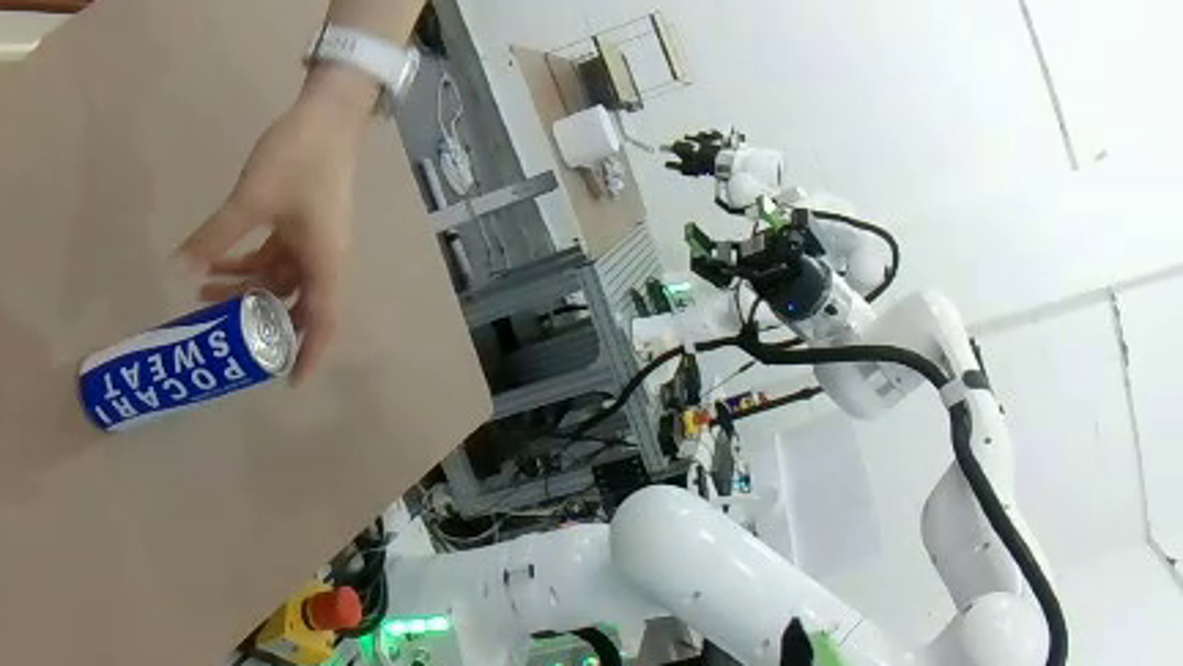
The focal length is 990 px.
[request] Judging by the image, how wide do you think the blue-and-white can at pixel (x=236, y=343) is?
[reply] Best guess: 48 mm.
